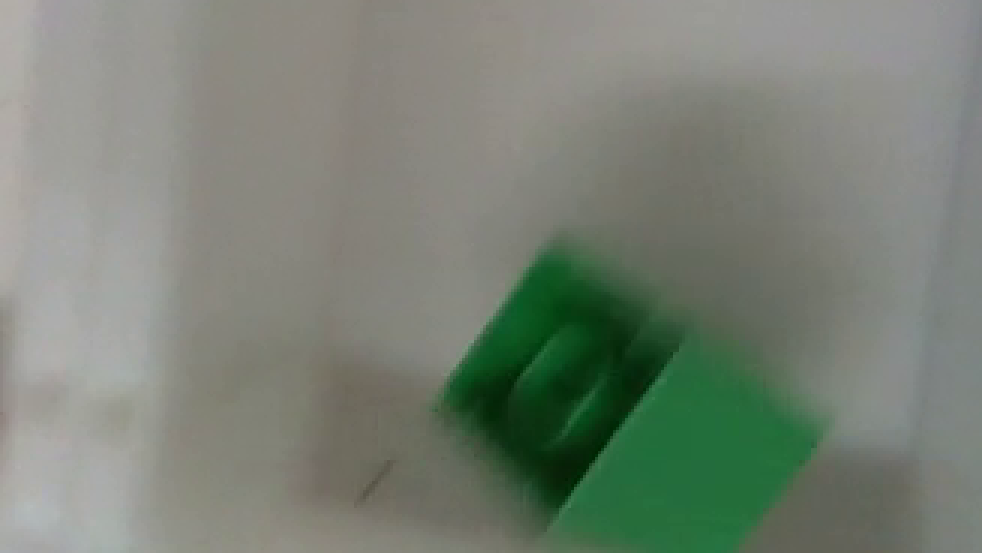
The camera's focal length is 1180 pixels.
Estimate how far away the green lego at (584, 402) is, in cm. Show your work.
True size ≈ 4.7 cm
Edge pixels: (487, 330), (753, 526)
Apparent size = √((753 - 487)² + (526 - 330)²) = 330 px
Depth = focal length × true size / apparent size = 1180 × 4.7 / 330 = 16.8 cm
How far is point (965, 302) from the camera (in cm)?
17.2
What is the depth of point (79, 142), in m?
0.141
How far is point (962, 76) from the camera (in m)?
0.182
